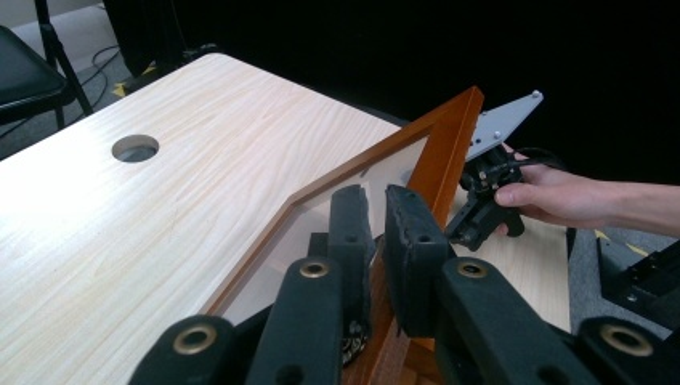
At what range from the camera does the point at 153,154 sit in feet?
1.370

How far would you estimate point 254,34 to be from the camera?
967 millimetres

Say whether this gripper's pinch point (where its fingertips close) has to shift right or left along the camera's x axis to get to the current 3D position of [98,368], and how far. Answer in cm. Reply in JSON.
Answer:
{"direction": "left", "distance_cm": 19.1}

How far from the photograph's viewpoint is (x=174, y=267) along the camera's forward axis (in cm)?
32.3

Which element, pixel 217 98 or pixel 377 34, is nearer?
pixel 217 98

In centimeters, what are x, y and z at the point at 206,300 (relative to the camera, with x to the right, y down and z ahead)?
(-11.9, 9.6, 30.9)

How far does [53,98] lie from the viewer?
86.4 centimetres

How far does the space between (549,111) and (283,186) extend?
1.906ft

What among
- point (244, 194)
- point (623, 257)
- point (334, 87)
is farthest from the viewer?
point (623, 257)

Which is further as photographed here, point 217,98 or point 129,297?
point 217,98

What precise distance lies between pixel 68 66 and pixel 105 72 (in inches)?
23.59

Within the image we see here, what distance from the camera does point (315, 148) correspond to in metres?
0.476

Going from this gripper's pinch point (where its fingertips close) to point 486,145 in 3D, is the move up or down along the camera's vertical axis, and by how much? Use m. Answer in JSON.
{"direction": "up", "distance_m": 0.052}

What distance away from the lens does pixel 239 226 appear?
368 mm

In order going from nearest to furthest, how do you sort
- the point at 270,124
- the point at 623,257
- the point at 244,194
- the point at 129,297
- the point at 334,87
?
the point at 129,297 → the point at 244,194 → the point at 270,124 → the point at 334,87 → the point at 623,257

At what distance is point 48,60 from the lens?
1.046 m

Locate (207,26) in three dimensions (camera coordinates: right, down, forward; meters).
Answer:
(-0.412, -0.517, 1.075)

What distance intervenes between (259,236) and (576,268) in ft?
5.076

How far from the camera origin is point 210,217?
1.206ft

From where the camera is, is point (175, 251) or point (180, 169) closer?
point (175, 251)

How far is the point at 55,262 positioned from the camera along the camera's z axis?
30.5cm

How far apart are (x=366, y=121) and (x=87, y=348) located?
43.1 cm

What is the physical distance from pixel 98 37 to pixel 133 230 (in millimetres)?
1819

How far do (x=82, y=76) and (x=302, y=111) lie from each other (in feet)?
4.962

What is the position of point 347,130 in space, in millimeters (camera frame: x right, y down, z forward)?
(10, -92, 515)

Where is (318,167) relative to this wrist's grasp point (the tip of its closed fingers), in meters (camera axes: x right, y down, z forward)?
(-0.038, -0.040, 0.338)

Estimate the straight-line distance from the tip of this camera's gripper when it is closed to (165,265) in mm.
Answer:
278
